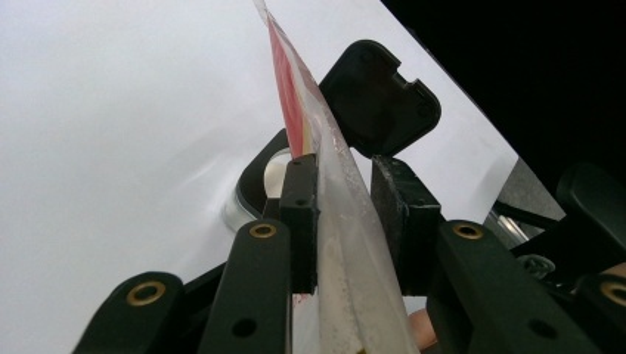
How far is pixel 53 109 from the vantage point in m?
0.25

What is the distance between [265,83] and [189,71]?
2.92 inches

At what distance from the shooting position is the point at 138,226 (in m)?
0.25

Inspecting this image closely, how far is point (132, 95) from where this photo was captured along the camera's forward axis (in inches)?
10.87

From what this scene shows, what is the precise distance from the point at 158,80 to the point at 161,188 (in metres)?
0.10

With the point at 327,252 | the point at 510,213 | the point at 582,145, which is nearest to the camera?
the point at 327,252

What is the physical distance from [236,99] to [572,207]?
376 millimetres

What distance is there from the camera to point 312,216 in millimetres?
81

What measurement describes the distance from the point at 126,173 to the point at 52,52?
4.72 inches

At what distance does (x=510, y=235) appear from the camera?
130.4 cm

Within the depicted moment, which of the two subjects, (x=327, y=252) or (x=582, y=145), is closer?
(x=327, y=252)

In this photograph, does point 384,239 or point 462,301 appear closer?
point 462,301

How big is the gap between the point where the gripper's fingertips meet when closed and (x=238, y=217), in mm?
159

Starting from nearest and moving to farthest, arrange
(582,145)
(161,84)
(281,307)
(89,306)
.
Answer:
(281,307) < (89,306) < (161,84) < (582,145)

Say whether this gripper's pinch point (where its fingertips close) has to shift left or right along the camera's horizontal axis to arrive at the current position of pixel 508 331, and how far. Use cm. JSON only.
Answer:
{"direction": "right", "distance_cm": 2.0}

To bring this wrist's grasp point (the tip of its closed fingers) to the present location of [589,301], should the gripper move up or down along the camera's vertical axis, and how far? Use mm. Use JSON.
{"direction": "down", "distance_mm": 18}

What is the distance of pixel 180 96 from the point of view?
294 mm

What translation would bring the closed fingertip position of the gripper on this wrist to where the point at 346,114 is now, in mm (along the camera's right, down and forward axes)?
(13, -50, 109)

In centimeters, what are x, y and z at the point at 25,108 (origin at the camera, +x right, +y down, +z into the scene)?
(-21.7, -5.2, 24.1)

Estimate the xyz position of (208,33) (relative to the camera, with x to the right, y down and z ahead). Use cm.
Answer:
(-10.5, -14.7, 32.6)

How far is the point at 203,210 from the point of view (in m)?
0.27

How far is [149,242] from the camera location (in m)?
0.25

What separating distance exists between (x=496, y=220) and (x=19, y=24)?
1.48 meters

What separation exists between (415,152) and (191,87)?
0.26 m

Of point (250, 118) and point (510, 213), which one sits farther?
point (510, 213)

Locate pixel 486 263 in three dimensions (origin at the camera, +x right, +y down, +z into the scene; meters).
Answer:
(0.035, 0.017, 0.064)

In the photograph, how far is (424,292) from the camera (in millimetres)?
86
